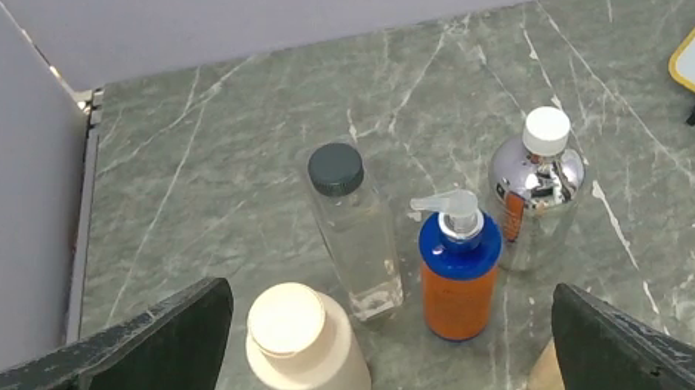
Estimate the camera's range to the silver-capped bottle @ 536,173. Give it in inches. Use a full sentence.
The silver-capped bottle @ 536,173 appears at a camera distance of 16.6 inches.
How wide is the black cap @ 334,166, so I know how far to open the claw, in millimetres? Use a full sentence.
From the image, the width of the black cap @ 334,166 is estimated at 35 millimetres.
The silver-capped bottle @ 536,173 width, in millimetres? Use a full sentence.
Side to side, the width of the silver-capped bottle @ 536,173 is about 67 millimetres.
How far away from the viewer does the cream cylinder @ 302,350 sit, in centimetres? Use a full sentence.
The distance from the camera to the cream cylinder @ 302,350 is 33.8 centimetres.
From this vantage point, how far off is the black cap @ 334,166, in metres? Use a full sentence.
The range from the camera to the black cap @ 334,166 is 0.372 metres.
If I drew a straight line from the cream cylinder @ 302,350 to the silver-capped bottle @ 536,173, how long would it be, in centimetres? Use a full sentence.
Measured point to point, the cream cylinder @ 302,350 and the silver-capped bottle @ 536,173 are 20.9 centimetres apart.
